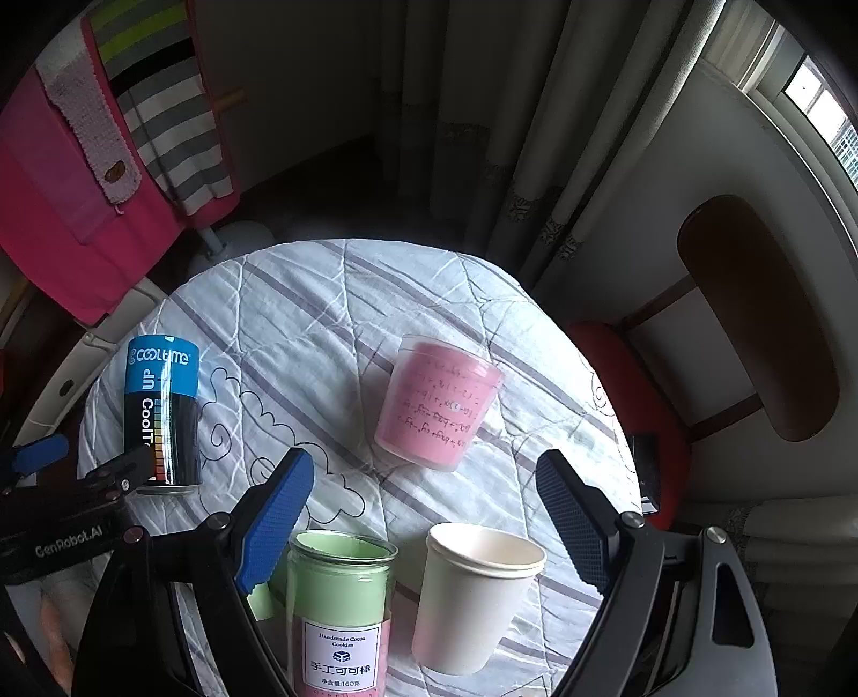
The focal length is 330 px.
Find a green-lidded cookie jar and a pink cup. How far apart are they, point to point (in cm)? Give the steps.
Green-lidded cookie jar: pixel (341, 606), depth ≈ 13.9 cm
Pink cup: pixel (435, 402), depth ≈ 18.0 cm
Offset in the image plane ≈ 11.9 cm
Depth offset = 18.0 - 13.9 = 4.1 cm
Total distance = √(offset in the image plane² + depth offset²) = √(11.9² + 4.1²) = 12.6 cm
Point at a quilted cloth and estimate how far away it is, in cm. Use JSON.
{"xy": [333, 301], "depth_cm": 25.0}
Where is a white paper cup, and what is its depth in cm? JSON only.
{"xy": [472, 595], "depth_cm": 14.2}
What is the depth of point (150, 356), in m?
0.172
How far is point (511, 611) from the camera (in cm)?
14.7
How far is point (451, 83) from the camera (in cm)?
56.2
